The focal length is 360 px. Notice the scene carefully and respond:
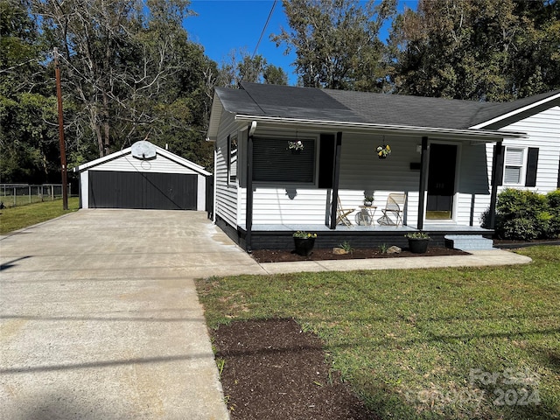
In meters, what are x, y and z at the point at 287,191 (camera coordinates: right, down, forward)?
(0.17, -0.42, 8.13)

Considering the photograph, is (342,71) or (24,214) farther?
(342,71)

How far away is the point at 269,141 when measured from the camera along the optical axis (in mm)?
7848

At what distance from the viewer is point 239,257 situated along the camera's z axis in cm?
674

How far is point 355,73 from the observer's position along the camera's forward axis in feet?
86.0

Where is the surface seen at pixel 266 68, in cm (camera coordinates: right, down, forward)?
(-136, -1421, 3650)

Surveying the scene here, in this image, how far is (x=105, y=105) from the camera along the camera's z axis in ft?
79.9

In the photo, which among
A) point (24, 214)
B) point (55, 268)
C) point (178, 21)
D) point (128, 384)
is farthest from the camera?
point (178, 21)

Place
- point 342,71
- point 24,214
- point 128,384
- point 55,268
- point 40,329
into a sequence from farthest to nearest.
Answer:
point 342,71 > point 24,214 > point 55,268 > point 40,329 > point 128,384

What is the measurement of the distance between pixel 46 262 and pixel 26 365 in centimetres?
378

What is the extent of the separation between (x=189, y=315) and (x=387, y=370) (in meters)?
2.05

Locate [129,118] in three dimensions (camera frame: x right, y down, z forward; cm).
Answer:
(-1065, -649, 2577)

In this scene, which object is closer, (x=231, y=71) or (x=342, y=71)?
(x=342, y=71)

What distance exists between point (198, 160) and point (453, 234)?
73.3 ft

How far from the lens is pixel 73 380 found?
2537 millimetres

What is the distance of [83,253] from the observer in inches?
267

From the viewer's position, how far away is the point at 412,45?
2211cm

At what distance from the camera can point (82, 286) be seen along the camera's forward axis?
4727 mm

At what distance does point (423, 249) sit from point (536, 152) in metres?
4.79

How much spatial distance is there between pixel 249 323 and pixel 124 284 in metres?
2.20

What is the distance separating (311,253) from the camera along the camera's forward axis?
22.7ft

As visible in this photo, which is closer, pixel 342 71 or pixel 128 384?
pixel 128 384

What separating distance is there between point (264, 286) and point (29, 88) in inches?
1134
